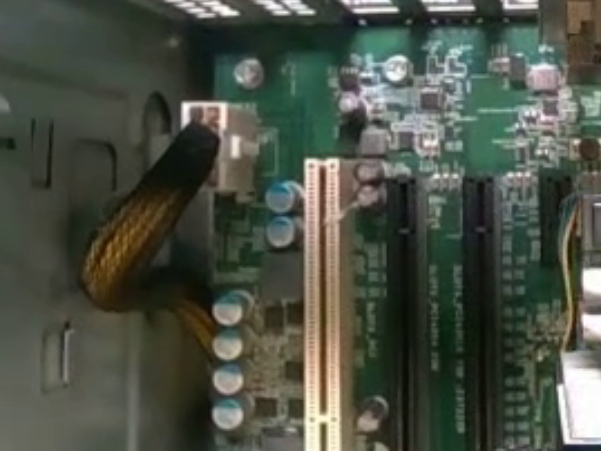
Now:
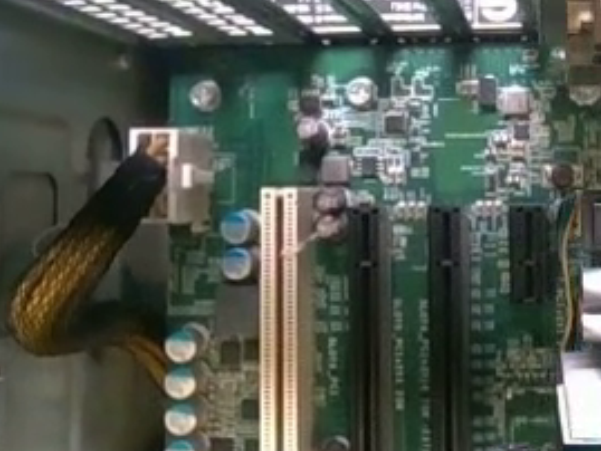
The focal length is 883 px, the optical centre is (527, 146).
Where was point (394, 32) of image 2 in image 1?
[429, 13]
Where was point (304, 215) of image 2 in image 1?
[346, 185]
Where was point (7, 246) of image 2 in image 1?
[76, 208]
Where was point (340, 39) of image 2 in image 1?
[377, 19]
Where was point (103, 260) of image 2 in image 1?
[170, 218]
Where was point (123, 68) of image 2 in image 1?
[173, 46]
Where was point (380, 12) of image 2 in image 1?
out of view
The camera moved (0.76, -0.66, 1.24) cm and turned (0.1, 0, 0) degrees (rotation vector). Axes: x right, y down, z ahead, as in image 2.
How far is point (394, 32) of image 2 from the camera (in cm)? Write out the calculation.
In image 1: (429, 13)
Lens distortion: small
Without the rotation = (429, 13) rotated by (-0.1, 0, 0) degrees = (429, 15)
Disparity in x = 429 - 394 = 35 px
Pixels from centre = 429 - 527 = -98 px
Depth = (focal length · move right - pixels from centre · move ahead) / disparity = (883 · 0.76 - (-98) · 1.24) / 35 = (671.08 - (-121.52)) / 35 = 792.6 / 35 = 22.6 cm
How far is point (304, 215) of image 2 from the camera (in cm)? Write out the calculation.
In image 1: (346, 185)
Lens distortion: small
Without the rotation = (346, 185) rotated by (-0.1, 0, 0) degrees = (346, 187)
Disparity in x = 346 - 304 = 42 px
Pixels from centre = 346 - 527 = -181 px
Depth = (focal length · move right - pixels from centre · move ahead) / disparity = (883 · 0.76 - (-181) · 1.24) / 42 = (671.08 - (-224.44)) / 42 = 895.52 / 42 = 21.3 cm
